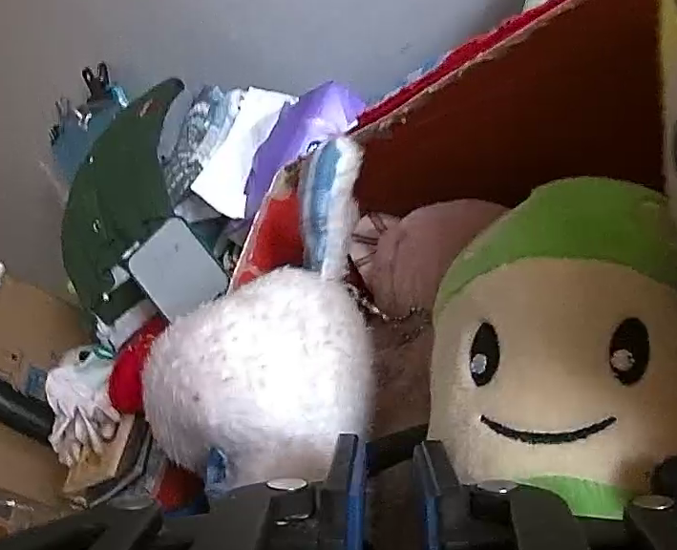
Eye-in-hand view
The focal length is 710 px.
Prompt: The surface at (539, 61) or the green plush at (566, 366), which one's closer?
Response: The green plush at (566, 366), by the look of it.

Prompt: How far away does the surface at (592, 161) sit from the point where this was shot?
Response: The camera is 231mm from the surface at (592, 161).

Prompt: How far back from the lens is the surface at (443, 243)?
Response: The camera is 238mm from the surface at (443, 243).

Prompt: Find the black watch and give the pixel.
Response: I can't see the black watch here.

